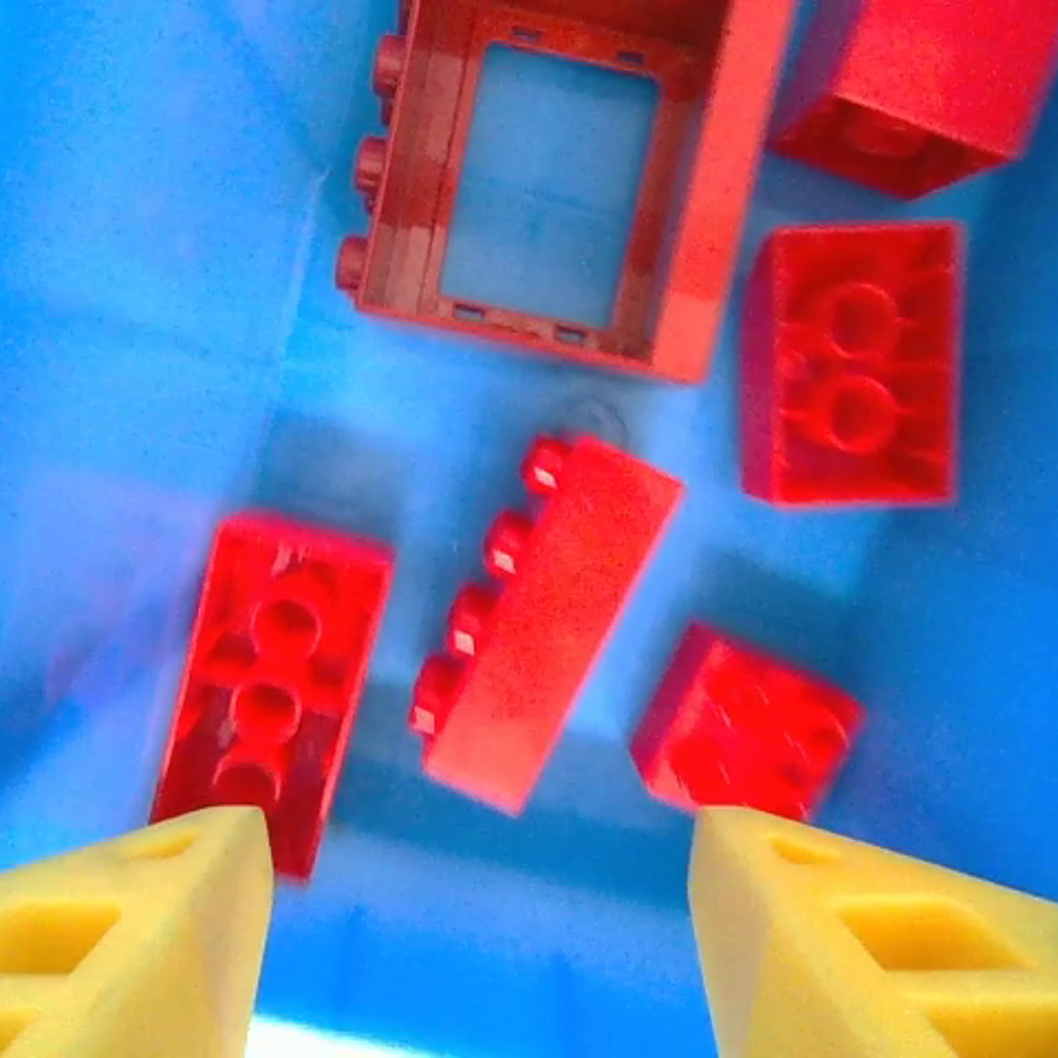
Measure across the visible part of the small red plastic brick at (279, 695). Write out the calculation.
True size ~ 2.9 cm
Edges: (186, 671), (352, 715)
Size in the image = sqrt((352 - 186)**2 + (715 - 671)**2) = 172 px
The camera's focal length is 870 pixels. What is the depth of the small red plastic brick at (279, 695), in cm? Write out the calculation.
Distance from the camera = focal length * true size / size in the image = 870 * 2.9 / 172 = 14.7 cm
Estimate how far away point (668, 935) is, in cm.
18.7
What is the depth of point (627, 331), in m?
0.167
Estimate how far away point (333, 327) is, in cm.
17.0
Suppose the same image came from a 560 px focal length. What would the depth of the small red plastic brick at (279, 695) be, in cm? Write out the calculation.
Distance from the camera = focal length * true size / size in the image = 560 * 2.9 / 172 = 9.4 cm
